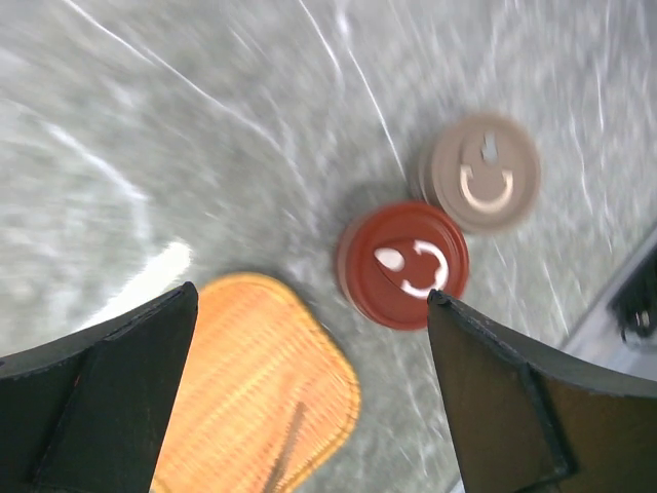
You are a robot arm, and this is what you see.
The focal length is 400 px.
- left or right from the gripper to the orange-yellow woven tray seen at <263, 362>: left
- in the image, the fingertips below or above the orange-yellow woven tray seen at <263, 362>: above
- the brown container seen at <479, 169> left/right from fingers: right: 145 millimetres
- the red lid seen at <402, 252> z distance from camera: 350 millimetres
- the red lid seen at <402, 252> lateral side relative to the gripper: right
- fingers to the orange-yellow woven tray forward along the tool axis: 77 millimetres
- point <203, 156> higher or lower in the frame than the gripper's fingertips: higher
